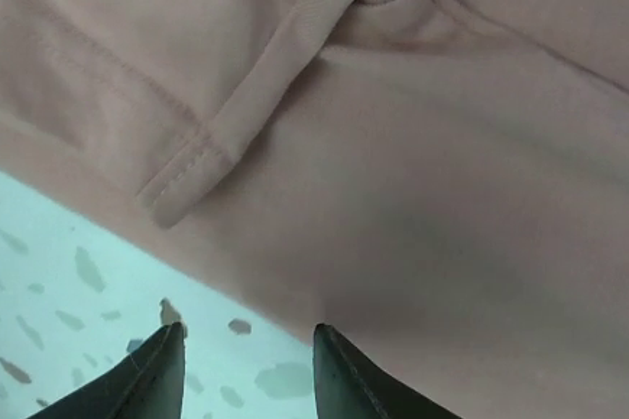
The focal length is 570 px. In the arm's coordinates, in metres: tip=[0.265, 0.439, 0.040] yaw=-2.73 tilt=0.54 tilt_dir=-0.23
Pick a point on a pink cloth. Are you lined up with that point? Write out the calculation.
Pink cloth: pixel (430, 172)
Where the gripper would land: (286, 287)
Offset right in the image ≈ 0.035 m
Offset up in the image ≈ 0.043 m
Image right, in the arm's axes = (cos(yaw), sin(yaw)) = (cos(-2.73), sin(-2.73)) = (-0.916, -0.400)
Image up, in the arm's axes = (-sin(yaw), cos(yaw)) = (0.400, -0.916)
Move = offset right * image right + offset up * image up = 0.035 * (-0.916, -0.400) + 0.043 * (0.400, -0.916) = (-0.015, -0.053) m
Goal = tip + move = (0.265, 0.439) + (-0.015, -0.053) = (0.250, 0.386) m
Length of the move = sqrt((-0.015)^2 + (-0.053)^2) = 0.055 m
Lined up (within 0.02 m)? 0.055 >= 0.02, so no
